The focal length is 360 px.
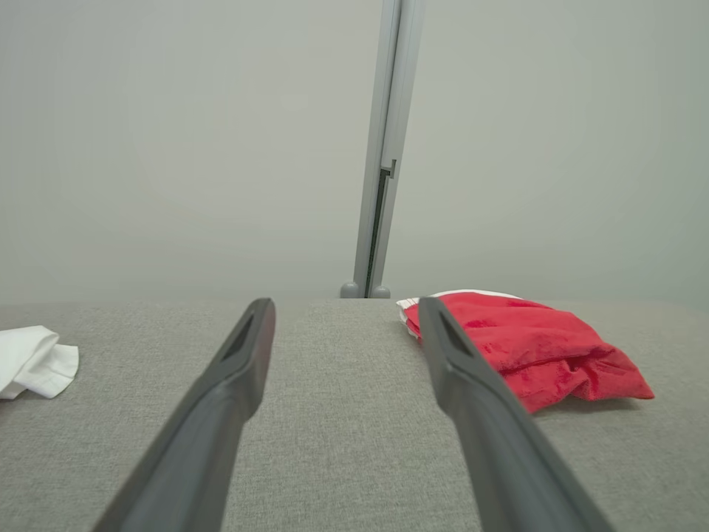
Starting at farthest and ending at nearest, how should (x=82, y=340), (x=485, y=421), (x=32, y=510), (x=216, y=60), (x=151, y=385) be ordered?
(x=216, y=60), (x=82, y=340), (x=151, y=385), (x=32, y=510), (x=485, y=421)

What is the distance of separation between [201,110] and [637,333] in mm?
728

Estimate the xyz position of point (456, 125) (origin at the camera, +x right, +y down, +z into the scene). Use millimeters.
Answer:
(190, -264, 683)

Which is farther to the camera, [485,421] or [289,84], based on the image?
[289,84]

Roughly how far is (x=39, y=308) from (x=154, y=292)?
352 millimetres

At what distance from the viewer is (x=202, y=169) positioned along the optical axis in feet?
2.149

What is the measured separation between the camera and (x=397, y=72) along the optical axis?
2.103 ft

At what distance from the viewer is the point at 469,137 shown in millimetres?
694

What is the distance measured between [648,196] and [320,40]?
0.765 metres

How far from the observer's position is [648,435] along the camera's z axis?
26.9 cm

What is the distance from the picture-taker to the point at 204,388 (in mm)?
70

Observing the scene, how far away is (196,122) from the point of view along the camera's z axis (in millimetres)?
622

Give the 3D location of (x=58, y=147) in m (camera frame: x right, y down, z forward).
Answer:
(-0.498, -0.200, 0.597)

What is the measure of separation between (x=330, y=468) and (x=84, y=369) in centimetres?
22.0

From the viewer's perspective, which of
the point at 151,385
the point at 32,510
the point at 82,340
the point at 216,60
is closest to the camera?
the point at 32,510

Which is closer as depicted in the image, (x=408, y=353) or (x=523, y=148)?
(x=408, y=353)

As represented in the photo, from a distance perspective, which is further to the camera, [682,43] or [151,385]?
[682,43]

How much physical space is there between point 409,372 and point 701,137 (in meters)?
0.894

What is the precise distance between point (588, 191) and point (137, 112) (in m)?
0.883

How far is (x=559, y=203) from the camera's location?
0.771m

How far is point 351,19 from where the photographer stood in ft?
1.975

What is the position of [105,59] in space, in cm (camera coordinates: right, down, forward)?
(-39.1, -32.5, 56.1)

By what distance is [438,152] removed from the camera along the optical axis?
2.292 feet
